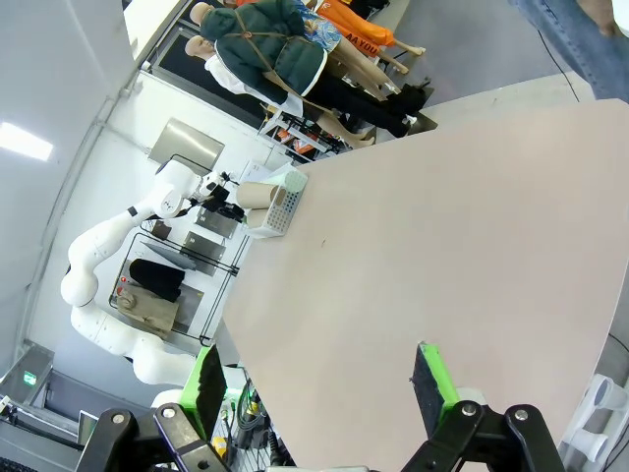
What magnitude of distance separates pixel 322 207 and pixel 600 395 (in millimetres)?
700

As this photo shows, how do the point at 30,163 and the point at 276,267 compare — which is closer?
the point at 276,267

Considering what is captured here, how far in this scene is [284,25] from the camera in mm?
1928

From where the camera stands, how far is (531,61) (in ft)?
4.954

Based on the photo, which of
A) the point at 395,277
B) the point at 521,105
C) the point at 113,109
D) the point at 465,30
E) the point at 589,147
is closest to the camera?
the point at 589,147

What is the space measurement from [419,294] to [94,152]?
14.471ft

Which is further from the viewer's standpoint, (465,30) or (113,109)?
(113,109)

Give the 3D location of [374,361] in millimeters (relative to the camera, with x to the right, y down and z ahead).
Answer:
(81, 155, 467)

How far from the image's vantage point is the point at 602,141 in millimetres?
277

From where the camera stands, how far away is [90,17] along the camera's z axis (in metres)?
1.930

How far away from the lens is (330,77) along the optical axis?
6.924ft

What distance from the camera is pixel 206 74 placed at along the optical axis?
13.689ft

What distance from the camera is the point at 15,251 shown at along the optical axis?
2577 millimetres

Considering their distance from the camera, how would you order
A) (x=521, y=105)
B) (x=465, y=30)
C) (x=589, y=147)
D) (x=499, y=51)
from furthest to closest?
1. (x=465, y=30)
2. (x=499, y=51)
3. (x=521, y=105)
4. (x=589, y=147)

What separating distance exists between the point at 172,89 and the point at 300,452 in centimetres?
453.7

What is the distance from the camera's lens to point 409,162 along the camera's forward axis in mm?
594

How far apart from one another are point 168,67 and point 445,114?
364.3cm

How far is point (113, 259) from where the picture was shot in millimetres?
3917

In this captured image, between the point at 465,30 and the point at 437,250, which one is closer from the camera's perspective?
the point at 437,250

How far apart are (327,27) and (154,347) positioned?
2.202 m

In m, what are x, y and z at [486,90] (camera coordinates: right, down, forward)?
(1.007, -0.922, 1.785)

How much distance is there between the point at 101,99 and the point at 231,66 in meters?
2.382

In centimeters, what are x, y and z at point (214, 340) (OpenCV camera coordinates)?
(-128.6, 118.2, 433.9)
